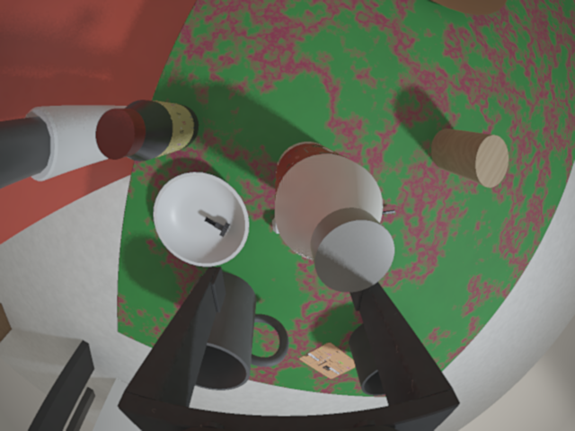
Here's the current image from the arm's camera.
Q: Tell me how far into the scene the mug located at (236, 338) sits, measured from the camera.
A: 7.6 inches.
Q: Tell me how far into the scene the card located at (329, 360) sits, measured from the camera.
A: 12.9 inches.
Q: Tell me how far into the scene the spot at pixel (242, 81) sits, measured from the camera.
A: 7.8 inches.
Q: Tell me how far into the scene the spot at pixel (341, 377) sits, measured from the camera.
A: 13.8 inches.
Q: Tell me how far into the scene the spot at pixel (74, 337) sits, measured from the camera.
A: 49.4 inches.
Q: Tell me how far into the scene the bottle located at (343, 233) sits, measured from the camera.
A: 3.3 inches.
